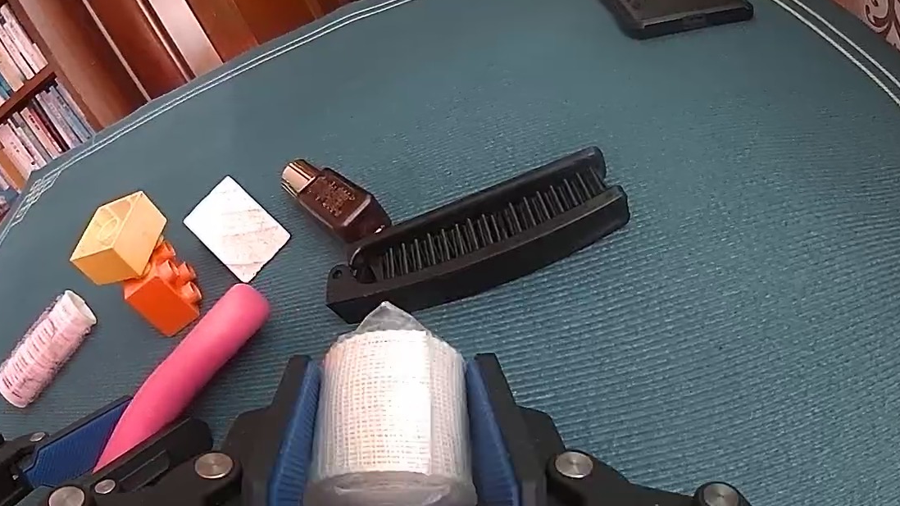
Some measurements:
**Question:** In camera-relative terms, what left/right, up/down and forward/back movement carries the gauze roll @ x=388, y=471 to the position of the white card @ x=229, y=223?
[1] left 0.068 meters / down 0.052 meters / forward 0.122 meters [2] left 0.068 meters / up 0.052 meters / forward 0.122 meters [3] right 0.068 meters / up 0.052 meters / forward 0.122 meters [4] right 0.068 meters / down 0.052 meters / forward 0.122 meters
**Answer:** [2]

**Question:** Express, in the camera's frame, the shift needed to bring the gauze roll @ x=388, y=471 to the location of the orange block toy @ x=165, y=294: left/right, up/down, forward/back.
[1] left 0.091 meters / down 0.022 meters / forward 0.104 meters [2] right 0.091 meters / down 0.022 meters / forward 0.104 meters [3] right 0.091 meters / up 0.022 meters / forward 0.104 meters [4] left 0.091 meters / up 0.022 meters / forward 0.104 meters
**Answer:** [4]

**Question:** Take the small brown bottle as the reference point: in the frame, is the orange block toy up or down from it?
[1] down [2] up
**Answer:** [1]

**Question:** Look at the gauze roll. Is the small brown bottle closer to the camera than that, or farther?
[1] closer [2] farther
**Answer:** [2]

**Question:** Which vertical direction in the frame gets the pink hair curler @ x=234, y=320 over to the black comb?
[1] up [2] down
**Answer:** [1]

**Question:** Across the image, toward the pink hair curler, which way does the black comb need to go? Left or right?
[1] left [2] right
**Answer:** [1]

